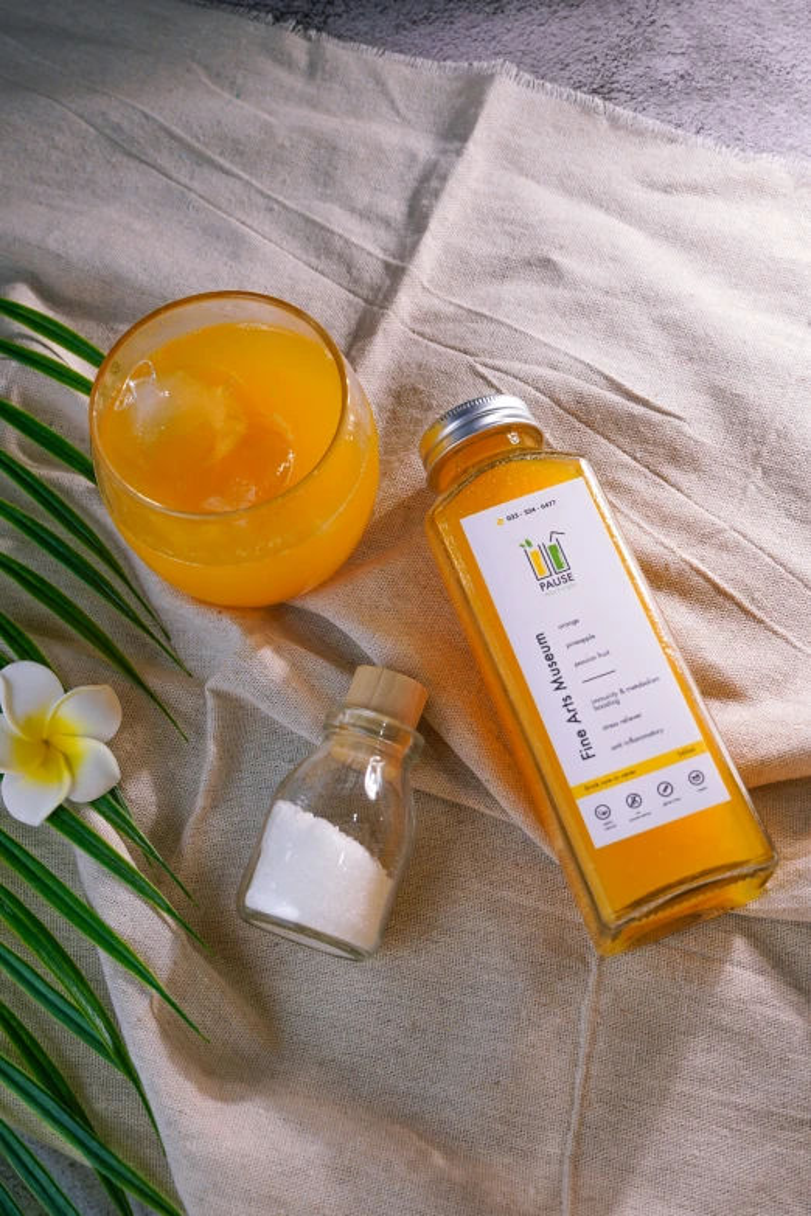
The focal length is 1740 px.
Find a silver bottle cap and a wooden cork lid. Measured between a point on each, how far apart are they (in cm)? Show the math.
Silver bottle cap: pixel (471, 424), depth ≈ 58.2 cm
Wooden cork lid: pixel (387, 694), depth ≈ 59.2 cm
Offset across the image ≈ 9.5 cm
Depth offset = 59.2 - 58.2 = 1.0 cm
Total distance = √(offset across the image² + depth offset²) = √(9.5² + 1.0²) = 9.6 cm
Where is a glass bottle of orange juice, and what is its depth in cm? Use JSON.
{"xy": [589, 680], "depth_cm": 56.9}
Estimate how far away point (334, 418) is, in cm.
57.8
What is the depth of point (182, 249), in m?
0.681
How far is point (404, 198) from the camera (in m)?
0.686
